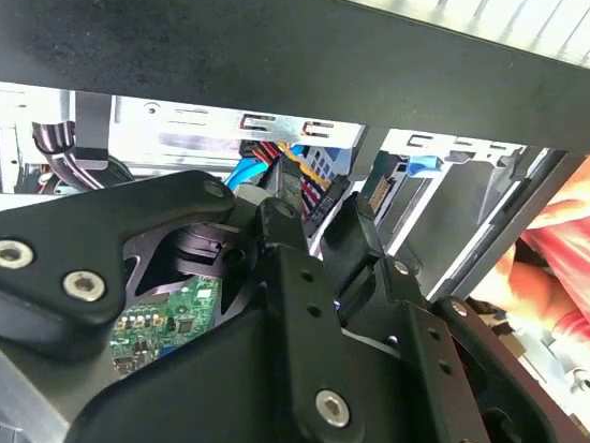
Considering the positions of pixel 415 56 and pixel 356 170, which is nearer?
pixel 415 56

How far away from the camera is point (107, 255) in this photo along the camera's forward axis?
7.3cm

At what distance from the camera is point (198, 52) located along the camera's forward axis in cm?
11.1

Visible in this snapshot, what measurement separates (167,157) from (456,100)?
233 mm

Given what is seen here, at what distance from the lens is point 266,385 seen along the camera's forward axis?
0.069 m

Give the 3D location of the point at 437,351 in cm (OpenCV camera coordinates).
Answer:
(2.9, 2.7, 8.8)

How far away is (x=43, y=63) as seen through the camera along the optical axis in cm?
9.9

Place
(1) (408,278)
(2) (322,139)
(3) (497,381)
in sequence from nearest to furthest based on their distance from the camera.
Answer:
(3) (497,381)
(1) (408,278)
(2) (322,139)

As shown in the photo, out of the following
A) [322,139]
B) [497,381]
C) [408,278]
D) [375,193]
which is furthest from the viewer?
[375,193]

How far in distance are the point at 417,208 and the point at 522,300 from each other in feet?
2.035

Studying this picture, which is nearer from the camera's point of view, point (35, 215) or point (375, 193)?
point (35, 215)

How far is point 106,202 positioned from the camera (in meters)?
0.085

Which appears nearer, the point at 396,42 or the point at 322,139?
the point at 396,42

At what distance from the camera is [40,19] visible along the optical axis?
93mm

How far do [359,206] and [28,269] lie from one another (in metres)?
0.105

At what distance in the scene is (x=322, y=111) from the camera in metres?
0.137

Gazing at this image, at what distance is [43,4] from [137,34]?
0.020 m

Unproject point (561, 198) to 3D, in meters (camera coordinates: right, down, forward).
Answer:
(0.276, -0.023, 0.441)

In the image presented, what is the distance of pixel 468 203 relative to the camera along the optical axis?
26.4cm

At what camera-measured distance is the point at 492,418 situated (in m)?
0.098

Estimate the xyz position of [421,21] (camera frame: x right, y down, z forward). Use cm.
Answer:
(3.8, -6.0, 12.9)

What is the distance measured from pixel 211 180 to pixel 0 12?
5.9 centimetres

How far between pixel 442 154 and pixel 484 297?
1.592ft
